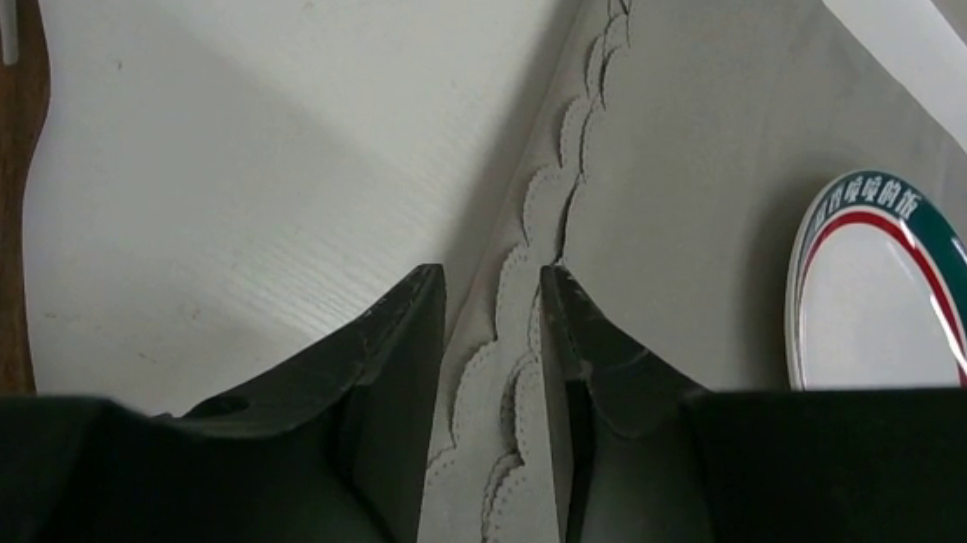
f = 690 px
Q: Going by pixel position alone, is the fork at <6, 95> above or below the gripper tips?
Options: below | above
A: above
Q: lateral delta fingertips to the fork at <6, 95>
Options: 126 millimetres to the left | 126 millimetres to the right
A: 126 millimetres to the left
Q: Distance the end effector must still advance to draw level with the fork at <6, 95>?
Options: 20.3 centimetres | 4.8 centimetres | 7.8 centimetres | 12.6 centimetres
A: 4.8 centimetres
